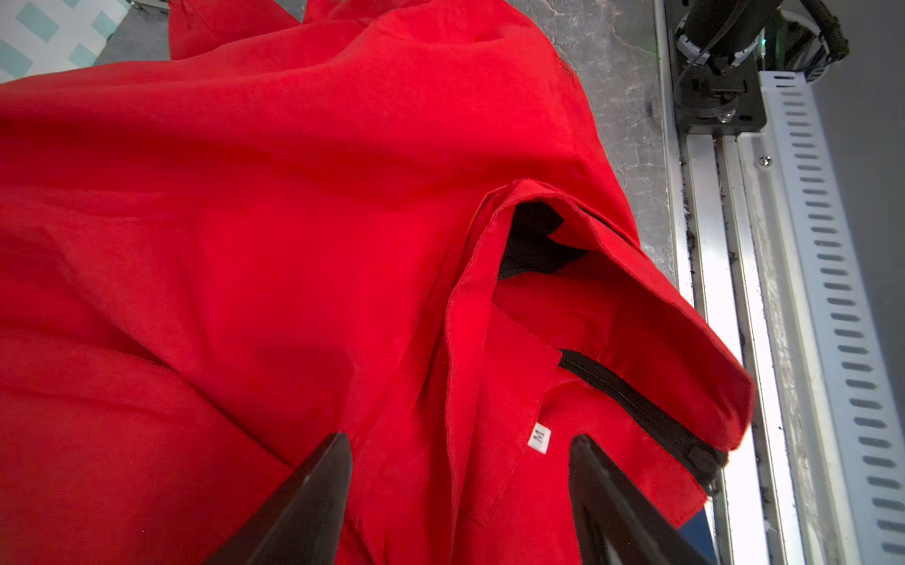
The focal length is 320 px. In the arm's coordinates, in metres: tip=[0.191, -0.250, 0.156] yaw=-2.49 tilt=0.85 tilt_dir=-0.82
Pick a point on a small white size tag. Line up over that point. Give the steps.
Small white size tag: pixel (538, 440)
Spot straight below the gripper: (470, 437)
Gap right in the picture: about 0.033 m
Gap up in the picture: about -0.004 m
Picture right, in the arm's axes = (cos(yaw), sin(yaw)) = (cos(-2.49), sin(-2.49)) = (-0.795, -0.606)
Picture up, in the arm's axes = (-sin(yaw), cos(yaw)) = (0.606, -0.795)
Move = gap right * picture right + gap up * picture up = 0.033 * (-0.795, -0.606) + (-0.004) * (0.606, -0.795) = (-0.029, -0.017) m
Goal = tip + move = (0.191, -0.250) + (-0.029, -0.017) = (0.162, -0.267) m
Length of the move = sqrt((-0.029)^2 + (-0.017)^2) = 0.034 m
Already lined up (within 0.02 m)? 0.034 >= 0.02, so no
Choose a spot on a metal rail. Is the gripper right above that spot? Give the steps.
Metal rail: pixel (725, 303)
Spot straight below the gripper: (470, 437)
Gap right in the picture: about 0.186 m
Gap up in the picture: about 0.079 m
Picture right, in the arm's axes = (cos(yaw), sin(yaw)) = (cos(-2.49), sin(-2.49)) = (-0.795, -0.606)
Picture up, in the arm's axes = (-sin(yaw), cos(yaw)) = (0.606, -0.795)
Move = gap right * picture right + gap up * picture up = 0.186 * (-0.795, -0.606) + 0.079 * (0.606, -0.795) = (-0.100, -0.176) m
Goal = tip + move = (0.191, -0.250) + (-0.100, -0.176) = (0.091, -0.426) m
Length of the move = sqrt((-0.100)^2 + (-0.176)^2) = 0.202 m
Lined up (within 0.02 m)? 0.202 >= 0.02, so no
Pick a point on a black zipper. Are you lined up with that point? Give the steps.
Black zipper: pixel (636, 406)
Spot straight below the gripper: (470, 437)
Gap right in the picture: about 0.089 m
Gap up in the picture: about 0.011 m
Picture right, in the arm's axes = (cos(yaw), sin(yaw)) = (cos(-2.49), sin(-2.49)) = (-0.795, -0.606)
Picture up, in the arm's axes = (-sin(yaw), cos(yaw)) = (0.606, -0.795)
Move = gap right * picture right + gap up * picture up = 0.089 * (-0.795, -0.606) + 0.011 * (0.606, -0.795) = (-0.064, -0.063) m
Goal = tip + move = (0.191, -0.250) + (-0.064, -0.063) = (0.127, -0.313) m
Length of the move = sqrt((-0.064)^2 + (-0.063)^2) = 0.090 m
Lined up (within 0.02 m)? 0.090 >= 0.02, so no
